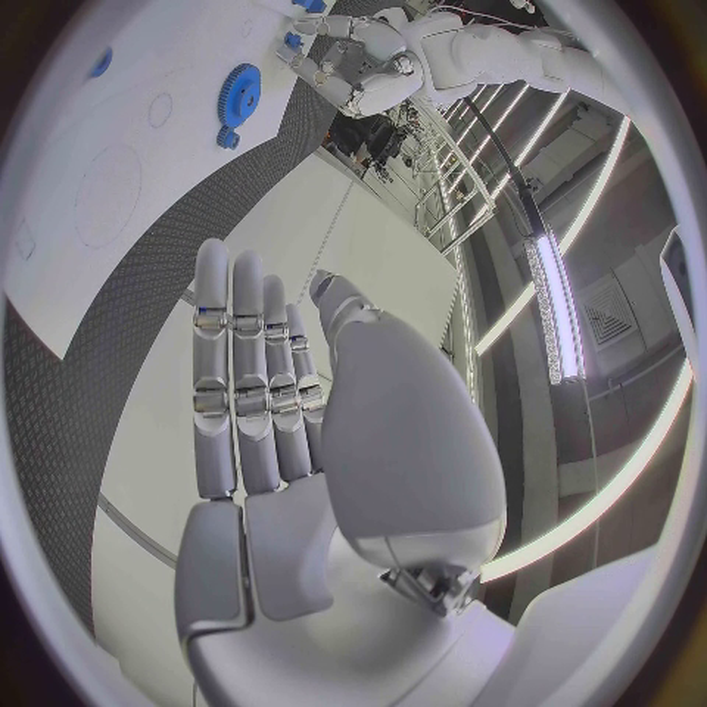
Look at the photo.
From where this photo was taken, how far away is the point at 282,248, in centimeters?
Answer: It's 86.7 cm away.
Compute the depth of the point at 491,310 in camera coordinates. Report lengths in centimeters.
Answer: Roughly 197.5 cm.
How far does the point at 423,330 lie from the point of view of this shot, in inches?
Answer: Depth: 46.2 in.
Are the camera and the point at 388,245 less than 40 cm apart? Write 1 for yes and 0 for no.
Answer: 0
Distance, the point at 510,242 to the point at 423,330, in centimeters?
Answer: I'd say 199.0 cm.
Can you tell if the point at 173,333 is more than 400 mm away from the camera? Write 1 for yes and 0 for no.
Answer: 1
